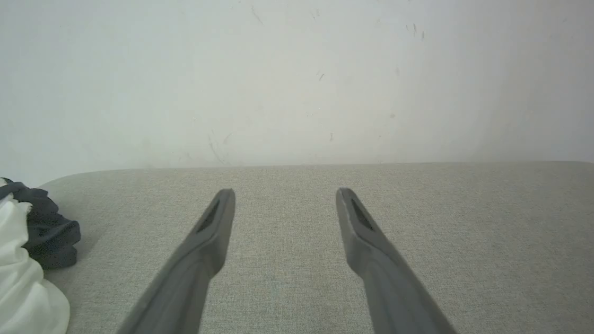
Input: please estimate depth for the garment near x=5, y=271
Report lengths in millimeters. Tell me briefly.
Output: Roughly 196 mm from the viewpoint.
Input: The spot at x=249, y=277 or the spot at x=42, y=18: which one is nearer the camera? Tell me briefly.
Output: Pretty sure it's the spot at x=249, y=277.
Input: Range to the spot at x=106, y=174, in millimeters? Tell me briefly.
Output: About 441 mm from the camera.
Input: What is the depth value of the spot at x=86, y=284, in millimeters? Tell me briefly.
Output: Maybe 242 mm.
